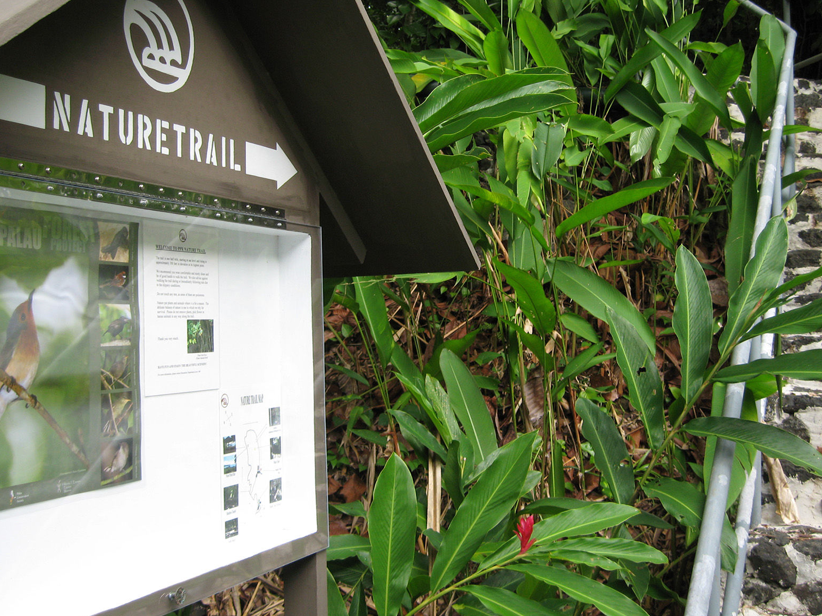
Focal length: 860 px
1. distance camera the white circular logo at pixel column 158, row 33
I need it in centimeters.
About 144 centimeters
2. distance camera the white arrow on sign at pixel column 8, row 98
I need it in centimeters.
About 124 centimeters
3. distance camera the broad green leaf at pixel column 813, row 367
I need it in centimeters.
About 210 centimeters
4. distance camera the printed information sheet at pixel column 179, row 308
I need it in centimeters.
About 149 centimeters
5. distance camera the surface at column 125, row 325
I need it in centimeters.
About 140 centimeters
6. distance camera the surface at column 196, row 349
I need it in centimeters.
About 151 centimeters
